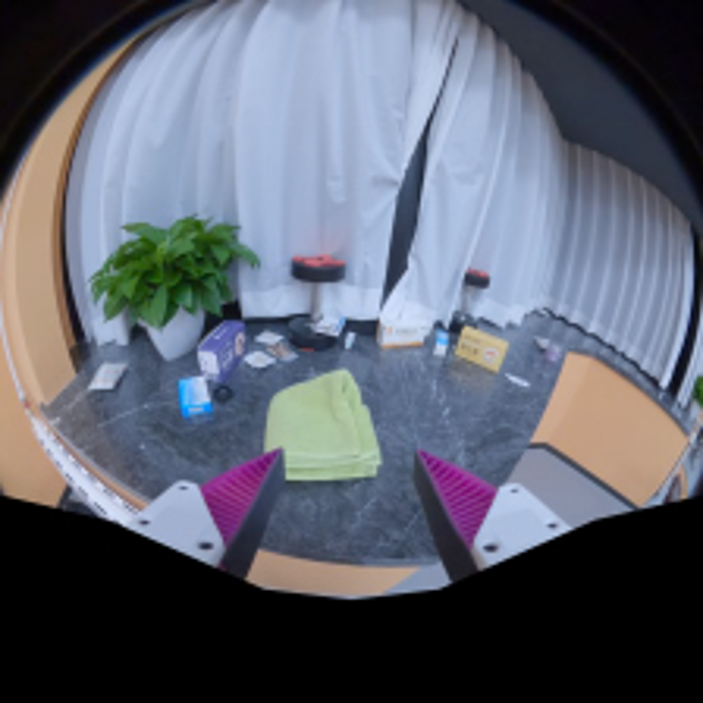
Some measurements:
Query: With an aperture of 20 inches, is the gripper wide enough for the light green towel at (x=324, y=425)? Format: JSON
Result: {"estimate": true}
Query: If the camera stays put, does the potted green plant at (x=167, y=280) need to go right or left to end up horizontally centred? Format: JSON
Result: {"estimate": "right"}
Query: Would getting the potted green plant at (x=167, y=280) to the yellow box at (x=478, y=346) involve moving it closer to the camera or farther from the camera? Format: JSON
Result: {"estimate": "farther"}
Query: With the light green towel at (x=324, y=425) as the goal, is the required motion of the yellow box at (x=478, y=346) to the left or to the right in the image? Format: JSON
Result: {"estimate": "left"}
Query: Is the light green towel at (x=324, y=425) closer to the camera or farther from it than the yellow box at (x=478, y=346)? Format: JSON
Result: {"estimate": "closer"}
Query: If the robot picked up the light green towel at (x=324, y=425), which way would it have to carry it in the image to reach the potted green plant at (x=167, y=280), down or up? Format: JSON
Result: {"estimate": "up"}
